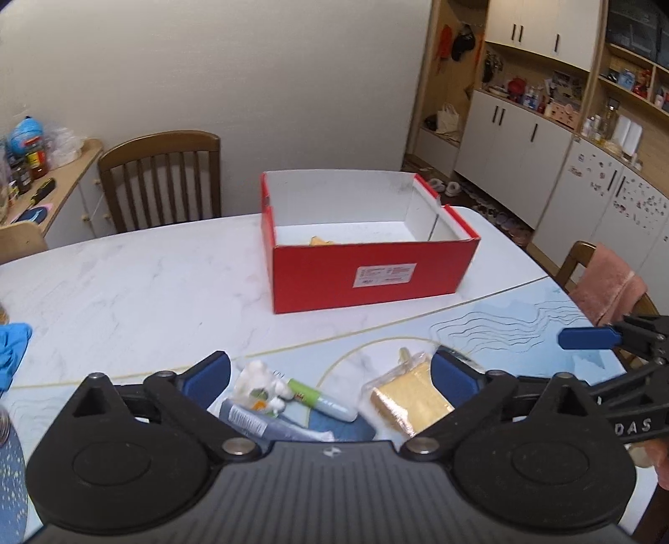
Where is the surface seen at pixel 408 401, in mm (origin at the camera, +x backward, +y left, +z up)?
(-304, -82, -130)

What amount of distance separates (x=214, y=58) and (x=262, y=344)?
3.305 feet

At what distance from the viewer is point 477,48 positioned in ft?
6.924

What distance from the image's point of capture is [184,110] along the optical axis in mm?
912

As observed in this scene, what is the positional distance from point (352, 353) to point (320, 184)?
0.295 metres

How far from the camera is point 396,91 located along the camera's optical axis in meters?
1.162

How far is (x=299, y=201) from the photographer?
0.532 meters

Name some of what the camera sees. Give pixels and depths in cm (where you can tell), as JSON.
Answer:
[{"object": "grey tube", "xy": [259, 423], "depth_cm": 23.1}, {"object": "clear-wrapped yellow packet", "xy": [412, 398]}, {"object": "wooden chair", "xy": [160, 146], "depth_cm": 90.3}, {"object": "white marble table", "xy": [126, 285], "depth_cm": 41.1}, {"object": "green-and-white tube", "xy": [322, 402], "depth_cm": 30.3}, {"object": "red open shoebox", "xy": [368, 272], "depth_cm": 39.0}]

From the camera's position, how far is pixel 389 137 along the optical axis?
4.312 feet

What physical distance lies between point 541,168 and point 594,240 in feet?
2.121

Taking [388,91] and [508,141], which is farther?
[508,141]

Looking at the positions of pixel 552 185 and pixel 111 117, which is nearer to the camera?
pixel 111 117

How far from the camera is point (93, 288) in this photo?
0.394 m

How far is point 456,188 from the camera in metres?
2.547

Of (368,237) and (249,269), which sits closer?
(249,269)

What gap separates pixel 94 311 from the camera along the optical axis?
0.363 metres

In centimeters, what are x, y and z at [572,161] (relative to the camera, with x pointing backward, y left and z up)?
(-151.2, -162.1, 78.6)

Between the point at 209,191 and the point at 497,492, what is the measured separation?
119.5 centimetres
